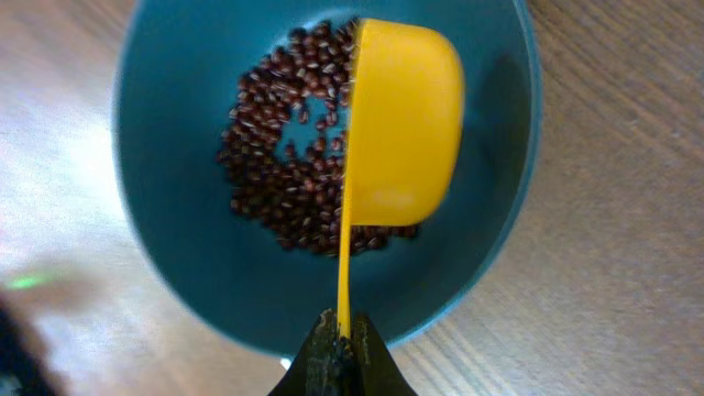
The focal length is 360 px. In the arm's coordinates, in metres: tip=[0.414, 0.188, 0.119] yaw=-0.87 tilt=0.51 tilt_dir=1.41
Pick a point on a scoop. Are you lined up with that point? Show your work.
Scoop: pixel (402, 122)
Where the gripper would land: (402, 268)
Offset right in the picture ≈ 0.007 m
Offset up in the picture ≈ 0.058 m
Picture right, in the arm's axes = (cos(yaw), sin(yaw)) = (cos(-0.87), sin(-0.87)) = (0.645, -0.764)
Picture up, in the arm's axes = (-sin(yaw), cos(yaw)) = (0.764, 0.645)
Move = offset right × picture right + offset up × picture up = 0.007 × (0.645, -0.764) + 0.058 × (0.764, 0.645) = (0.049, 0.032) m
Goal = tip + move = (0.414, 0.188) + (0.049, 0.032) = (0.463, 0.220) m
Length of the move = √(0.049² + 0.032²) = 0.059 m
Lined up (within 0.02 m)? 0.059 ≥ 0.02, so no
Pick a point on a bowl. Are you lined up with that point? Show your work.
Bowl: pixel (166, 132)
Where the gripper would land: (402, 268)
Offset right in the picture ≈ -0.112 m
Offset up in the picture ≈ 0.061 m
Picture right, in the arm's axes = (cos(yaw), sin(yaw)) = (cos(-0.87), sin(-0.87)) = (0.645, -0.764)
Picture up, in the arm's axes = (-sin(yaw), cos(yaw)) = (0.764, 0.645)
Move = offset right × picture right + offset up × picture up = -0.112 × (0.645, -0.764) + 0.061 × (0.764, 0.645) = (-0.026, 0.125) m
Goal = tip + move = (0.414, 0.188) + (-0.026, 0.125) = (0.388, 0.313) m
Length of the move = √((-0.026)² + 0.125²) = 0.128 m
Lined up (within 0.02 m)? 0.128 ≥ 0.02, so no
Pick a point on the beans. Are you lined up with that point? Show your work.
Beans: pixel (288, 182)
Where the gripper would land: (402, 268)
Offset right in the picture ≈ -0.065 m
Offset up in the picture ≈ 0.038 m
Picture right, in the arm's axes = (cos(yaw), sin(yaw)) = (cos(-0.87), sin(-0.87)) = (0.645, -0.764)
Picture up, in the arm's axes = (-sin(yaw), cos(yaw)) = (0.764, 0.645)
Move = offset right × picture right + offset up × picture up = -0.065 × (0.645, -0.764) + 0.038 × (0.764, 0.645) = (-0.013, 0.074) m
Goal = tip + move = (0.414, 0.188) + (-0.013, 0.074) = (0.401, 0.262) m
Length of the move = √((-0.013)² + 0.074²) = 0.075 m
Lined up (within 0.02 m)? 0.075 ≥ 0.02, so no
